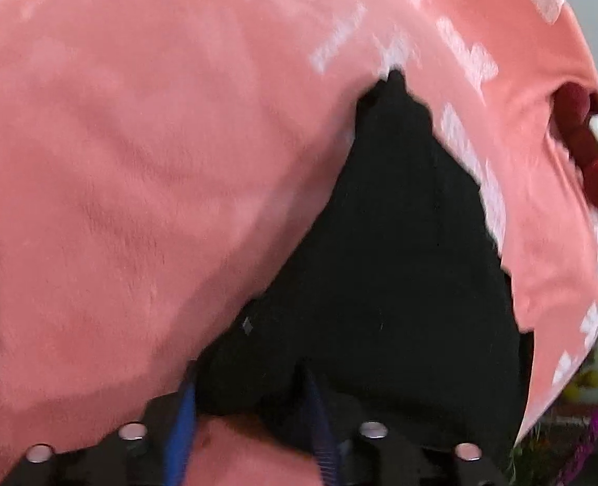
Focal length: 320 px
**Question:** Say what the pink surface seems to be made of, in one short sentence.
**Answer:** It seems to be made of soft, fleecy fabric.

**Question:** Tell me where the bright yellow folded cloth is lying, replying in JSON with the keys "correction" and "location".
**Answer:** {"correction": "The folded cloth is black, not bright yellow.", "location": "on the pink fabric, near the gripper"}

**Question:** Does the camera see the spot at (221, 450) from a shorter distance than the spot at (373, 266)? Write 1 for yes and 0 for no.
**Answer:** 1

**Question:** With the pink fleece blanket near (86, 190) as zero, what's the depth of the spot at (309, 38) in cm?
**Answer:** 9.5

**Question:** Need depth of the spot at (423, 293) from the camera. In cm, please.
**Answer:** 17.9

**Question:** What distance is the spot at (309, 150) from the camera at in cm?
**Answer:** 16.3

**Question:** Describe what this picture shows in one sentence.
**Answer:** A dark, roughly triangular piece of folded cloth lies on a pink surface with white patterns, with parts of a gripper visible along the bottom edge.

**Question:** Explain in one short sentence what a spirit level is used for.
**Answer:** A spirit level is used to check whether a surface is perfectly horizontal or vertical.

